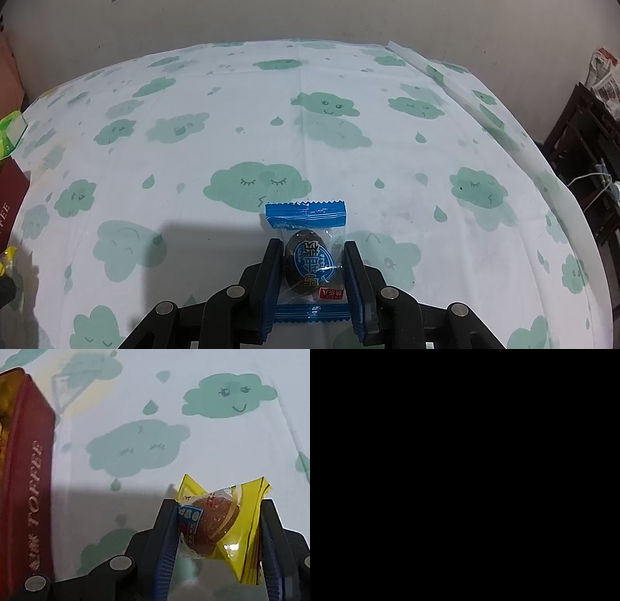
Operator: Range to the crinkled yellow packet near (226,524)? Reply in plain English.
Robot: Around 105 mm.
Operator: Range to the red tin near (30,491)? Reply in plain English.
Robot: Around 169 mm.
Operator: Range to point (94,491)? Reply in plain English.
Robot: Around 189 mm.
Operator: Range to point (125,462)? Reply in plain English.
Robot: Around 193 mm.
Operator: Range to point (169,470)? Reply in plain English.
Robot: Around 182 mm.
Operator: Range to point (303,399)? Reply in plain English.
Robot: Around 181 mm.
